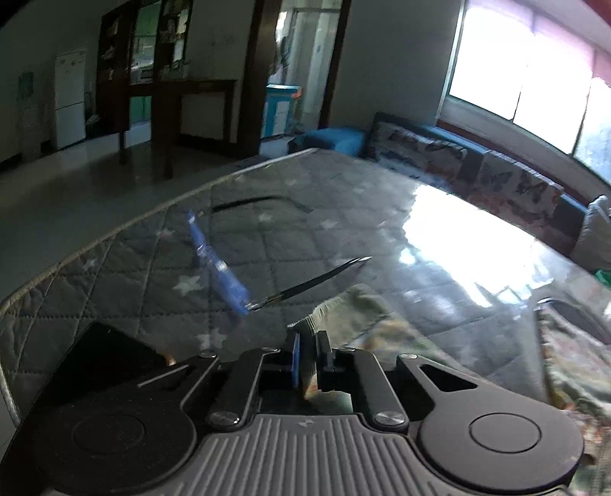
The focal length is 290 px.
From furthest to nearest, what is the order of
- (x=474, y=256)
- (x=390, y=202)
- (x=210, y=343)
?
(x=390, y=202)
(x=474, y=256)
(x=210, y=343)

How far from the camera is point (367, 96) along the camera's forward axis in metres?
1.74

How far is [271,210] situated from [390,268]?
0.522 feet

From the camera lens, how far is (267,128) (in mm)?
2974

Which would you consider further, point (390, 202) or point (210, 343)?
point (390, 202)

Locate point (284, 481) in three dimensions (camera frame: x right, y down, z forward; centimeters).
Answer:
(-0.4, 3.8, 4.0)

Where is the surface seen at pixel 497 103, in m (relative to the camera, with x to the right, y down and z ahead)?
(1.729, -1.511, 1.856)

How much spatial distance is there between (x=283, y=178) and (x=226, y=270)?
248 millimetres

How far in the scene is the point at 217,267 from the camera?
242 mm

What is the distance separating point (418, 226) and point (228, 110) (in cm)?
249.2

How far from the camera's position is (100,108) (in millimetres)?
2802

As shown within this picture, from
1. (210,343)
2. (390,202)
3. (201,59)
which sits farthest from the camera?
(201,59)

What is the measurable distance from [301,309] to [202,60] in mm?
2916

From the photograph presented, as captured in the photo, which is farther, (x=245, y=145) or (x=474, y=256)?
(x=245, y=145)

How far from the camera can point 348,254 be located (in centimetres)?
29.7

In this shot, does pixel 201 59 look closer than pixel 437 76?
No

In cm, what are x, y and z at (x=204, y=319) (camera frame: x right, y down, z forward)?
(-7.7, 3.7, 20.0)

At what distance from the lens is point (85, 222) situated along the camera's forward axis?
4.746 ft

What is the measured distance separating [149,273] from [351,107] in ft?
6.71

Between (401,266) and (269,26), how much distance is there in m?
2.65

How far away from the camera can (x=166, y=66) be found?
6.518 feet

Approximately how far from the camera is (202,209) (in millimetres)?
323

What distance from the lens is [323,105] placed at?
75.63 inches
